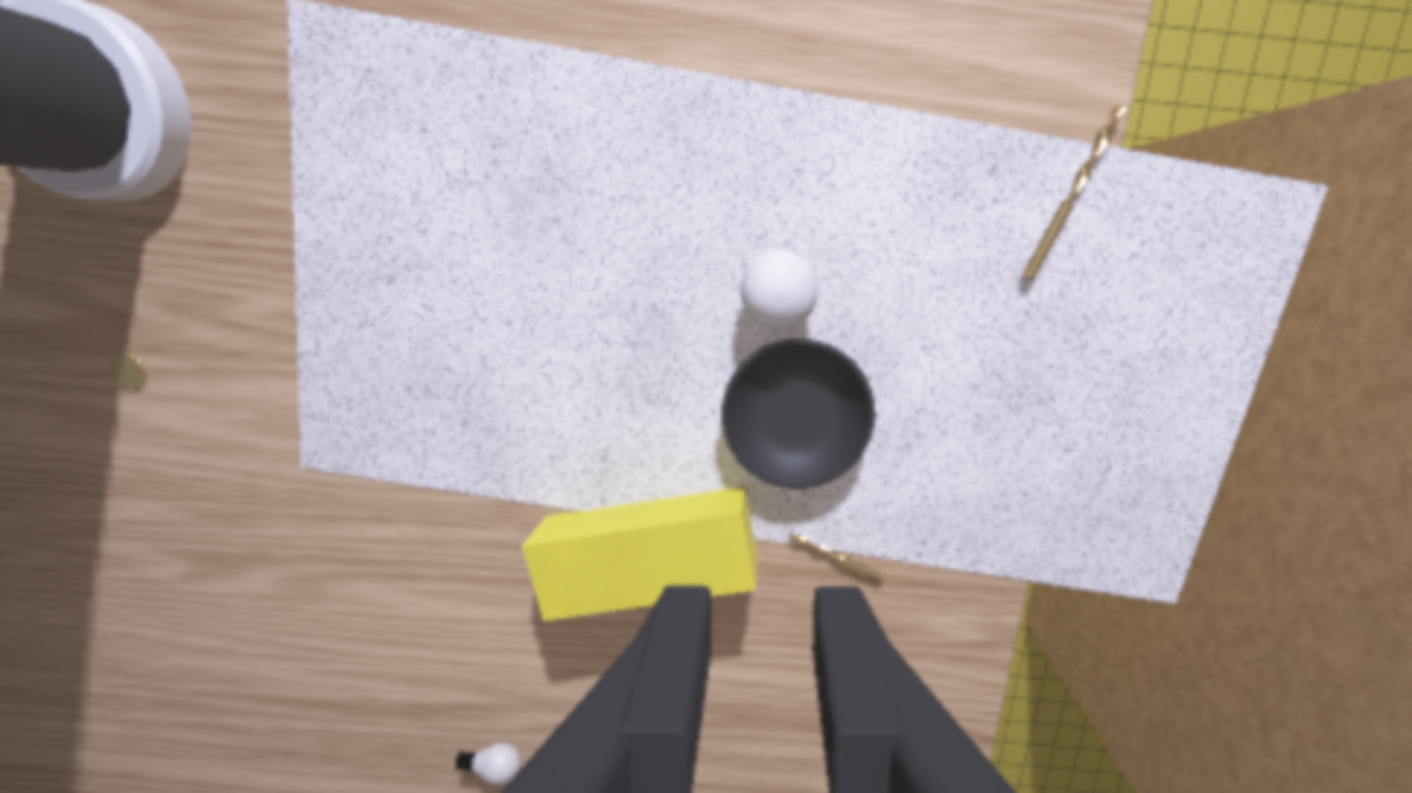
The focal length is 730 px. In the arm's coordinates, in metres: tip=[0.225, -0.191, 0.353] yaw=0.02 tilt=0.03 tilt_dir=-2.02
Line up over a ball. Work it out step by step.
Ball: pixel (780, 290)
Where the gripper would land: (772, 370)
Error right in the picture ≈ 0.004 m
Error up in the picture ≈ 0.044 m
Picture right, in the arm's axes = (cos(yaw), sin(yaw)) = (cos(0.02), sin(0.02)) = (1.000, 0.020)
Picture up, in the arm's axes = (-sin(yaw), cos(yaw)) = (-0.020, 1.000)
Move = error right × picture right + error up × picture up = 0.004 × (1.000, 0.020) + 0.044 × (-0.020, 1.000) = (0.003, 0.044) m
Goal = tip + move = (0.225, -0.191) + (0.003, 0.044) = (0.228, -0.147) m
Length of the move = √(0.003² + 0.044²) = 0.044 m
Lined up before the move (within 0.02 m)? 0.044 ≥ 0.02, so no
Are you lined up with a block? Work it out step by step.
Block: pixel (643, 552)
Where the gripper would land: (772, 370)
Error right in the picture ≈ -0.067 m
Error up in the picture ≈ -0.092 m
Picture right, in the arm's axes = (cos(yaw), sin(yaw)) = (cos(0.02), sin(0.02)) = (1.000, 0.020)
Picture up, in the arm's axes = (-sin(yaw), cos(yaw)) = (-0.020, 1.000)
Move = error right × picture right + error up × picture up = -0.067 × (1.000, 0.020) + (-0.092) × (-0.020, 1.000) = (-0.065, -0.093) m
Goal = tip + move = (0.225, -0.191) + (-0.065, -0.093) = (0.160, -0.284) m
Length of the move = √((-0.065)² + (-0.093)²) = 0.113 m
Lined up (within 0.02 m)? 0.113 ≥ 0.02, so no
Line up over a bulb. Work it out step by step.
Bulb: pixel (491, 762)
Where the gripper would land: (772, 370)
Error right in the picture ≈ -0.172 m
Error up in the picture ≈ -0.247 m
Picture right, in the arm's axes = (cos(yaw), sin(yaw)) = (cos(0.02), sin(0.02)) = (1.000, 0.020)
Picture up, in the arm's axes = (-sin(yaw), cos(yaw)) = (-0.020, 1.000)
Move = error right × picture right + error up × picture up = -0.172 × (1.000, 0.020) + (-0.247) × (-0.020, 1.000) = (-0.167, -0.250) m
Goal = tip + move = (0.225, -0.191) + (-0.167, -0.250) = (0.058, -0.441) m
Length of the move = √((-0.167)² + (-0.250)²) = 0.301 m
Lined up before the move (within 0.02 m)? 0.301 ≥ 0.02, so no
